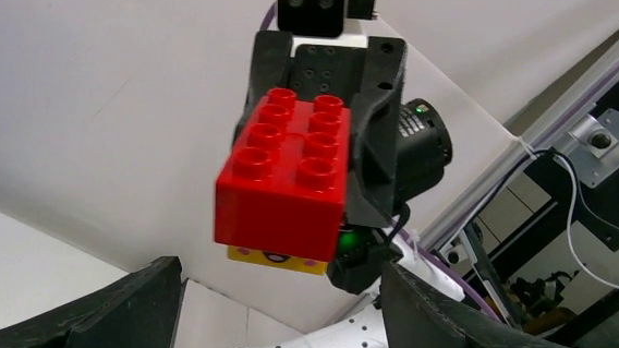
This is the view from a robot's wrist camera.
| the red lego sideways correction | right 0.4 centimetres |
